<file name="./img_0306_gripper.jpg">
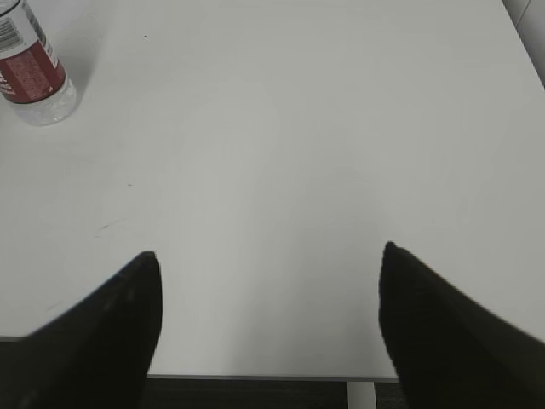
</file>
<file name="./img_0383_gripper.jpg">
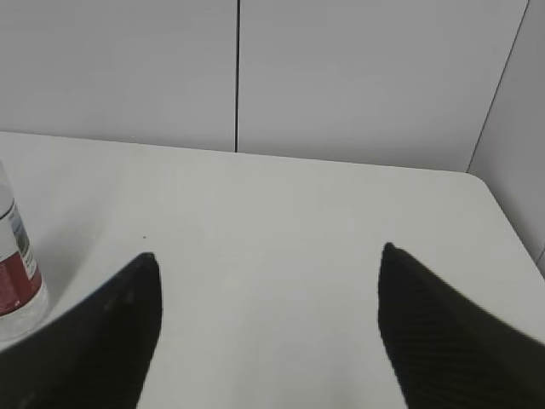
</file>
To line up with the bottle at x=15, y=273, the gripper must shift left.
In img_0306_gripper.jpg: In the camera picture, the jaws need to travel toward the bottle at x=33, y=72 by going up.
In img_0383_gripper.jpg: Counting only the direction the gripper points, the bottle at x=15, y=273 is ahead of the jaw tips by 0.18 m.
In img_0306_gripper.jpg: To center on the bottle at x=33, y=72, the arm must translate left.
